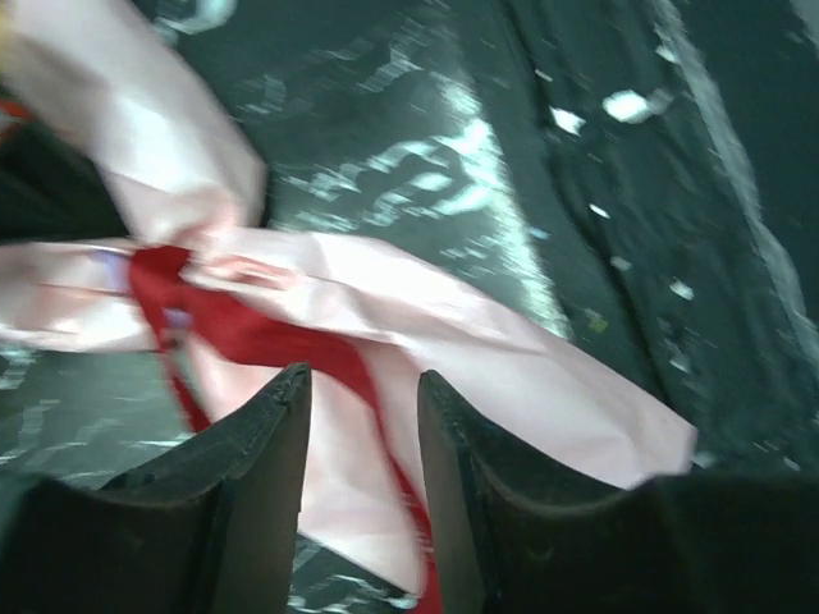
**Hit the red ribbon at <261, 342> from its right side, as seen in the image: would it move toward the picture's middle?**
No

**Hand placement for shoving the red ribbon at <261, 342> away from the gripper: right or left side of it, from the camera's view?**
Right

